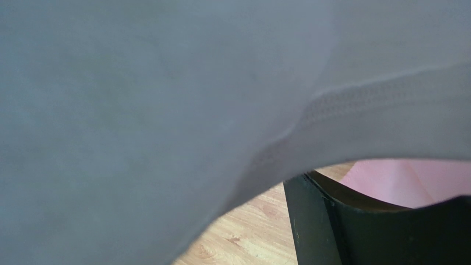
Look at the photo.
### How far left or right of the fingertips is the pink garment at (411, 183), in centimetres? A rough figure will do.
Right by 17 centimetres.

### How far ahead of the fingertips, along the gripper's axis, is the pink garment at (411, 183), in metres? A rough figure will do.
0.02 metres.

